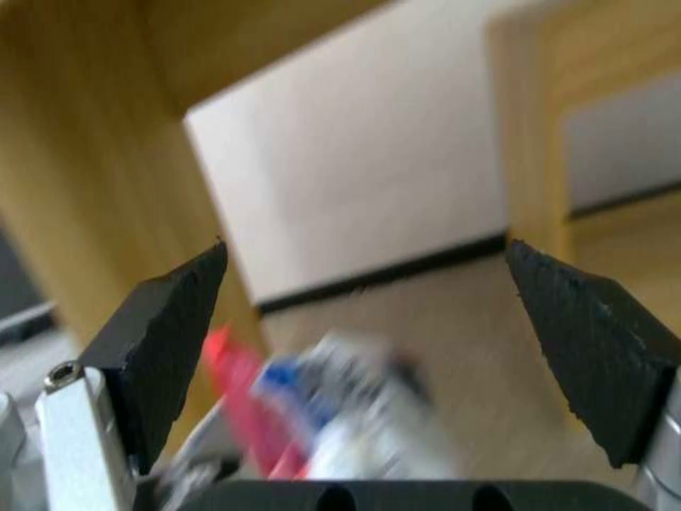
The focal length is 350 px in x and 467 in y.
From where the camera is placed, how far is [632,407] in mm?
75

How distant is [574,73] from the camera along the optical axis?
0.39m

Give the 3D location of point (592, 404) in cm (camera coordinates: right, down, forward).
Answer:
(6.4, 2.9, 8.7)

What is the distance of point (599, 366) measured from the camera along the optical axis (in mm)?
84

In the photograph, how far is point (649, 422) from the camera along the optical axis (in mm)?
72

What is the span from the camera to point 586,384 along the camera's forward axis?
0.292 feet

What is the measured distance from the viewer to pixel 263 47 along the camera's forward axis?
53.4 centimetres

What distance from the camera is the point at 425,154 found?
0.93 metres

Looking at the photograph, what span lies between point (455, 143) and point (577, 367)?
88.0cm

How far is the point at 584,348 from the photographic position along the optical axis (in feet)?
0.29

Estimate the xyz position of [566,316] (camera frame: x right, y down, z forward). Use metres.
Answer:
(0.063, 0.013, 0.095)

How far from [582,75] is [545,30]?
5.9 centimetres

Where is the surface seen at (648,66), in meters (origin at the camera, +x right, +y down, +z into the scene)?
(0.341, -0.155, 0.380)

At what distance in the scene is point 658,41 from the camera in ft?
1.22

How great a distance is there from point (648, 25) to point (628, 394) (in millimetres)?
447
